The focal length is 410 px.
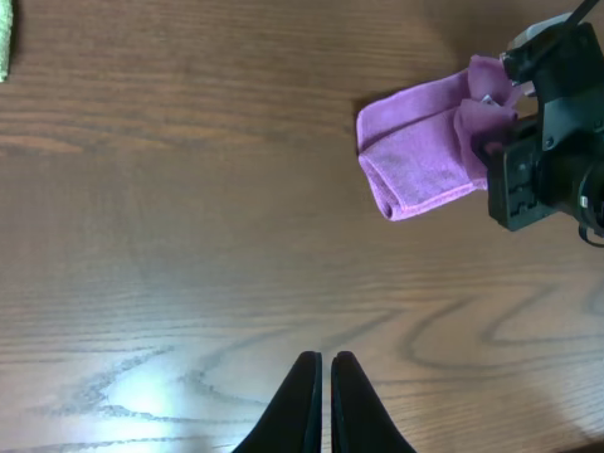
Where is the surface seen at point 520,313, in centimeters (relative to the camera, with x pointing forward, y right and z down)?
(44.8, 24.7, 9.9)

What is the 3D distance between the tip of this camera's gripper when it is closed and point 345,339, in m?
0.325

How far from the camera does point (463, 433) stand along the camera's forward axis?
431mm

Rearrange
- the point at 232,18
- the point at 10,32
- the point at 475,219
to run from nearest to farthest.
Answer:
the point at 10,32
the point at 232,18
the point at 475,219

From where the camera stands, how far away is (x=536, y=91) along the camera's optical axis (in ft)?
0.819

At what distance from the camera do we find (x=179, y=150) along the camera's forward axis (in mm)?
382

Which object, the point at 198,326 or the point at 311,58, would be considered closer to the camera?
the point at 198,326

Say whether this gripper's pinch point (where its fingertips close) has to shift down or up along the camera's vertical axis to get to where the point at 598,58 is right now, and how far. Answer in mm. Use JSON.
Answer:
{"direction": "up", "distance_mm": 139}

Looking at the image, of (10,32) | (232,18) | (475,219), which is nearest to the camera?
(10,32)

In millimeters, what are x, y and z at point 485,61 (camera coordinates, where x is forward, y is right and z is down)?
(360, 166, -150)

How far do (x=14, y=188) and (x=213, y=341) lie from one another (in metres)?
0.214

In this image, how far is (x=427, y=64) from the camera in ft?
1.422

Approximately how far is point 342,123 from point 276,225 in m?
0.124

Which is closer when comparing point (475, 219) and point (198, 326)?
point (198, 326)

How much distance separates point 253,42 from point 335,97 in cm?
9.5

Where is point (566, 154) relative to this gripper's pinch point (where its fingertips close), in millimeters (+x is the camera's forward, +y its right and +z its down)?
(150, 161, -79)

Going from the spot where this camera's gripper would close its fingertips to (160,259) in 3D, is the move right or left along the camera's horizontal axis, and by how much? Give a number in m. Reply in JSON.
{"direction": "left", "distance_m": 0.132}

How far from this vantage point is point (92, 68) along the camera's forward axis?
36.9 centimetres

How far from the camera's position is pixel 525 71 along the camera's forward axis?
0.799ft

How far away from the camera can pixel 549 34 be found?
24.2 cm

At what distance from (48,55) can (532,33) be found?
383mm

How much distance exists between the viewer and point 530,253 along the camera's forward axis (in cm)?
45.3

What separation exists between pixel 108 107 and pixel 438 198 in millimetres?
316

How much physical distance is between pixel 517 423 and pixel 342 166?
348 millimetres

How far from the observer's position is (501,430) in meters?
0.440

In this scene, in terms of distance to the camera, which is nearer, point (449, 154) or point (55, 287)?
point (55, 287)

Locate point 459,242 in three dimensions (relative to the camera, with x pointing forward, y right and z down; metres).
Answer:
(0.436, 0.172, 0.017)
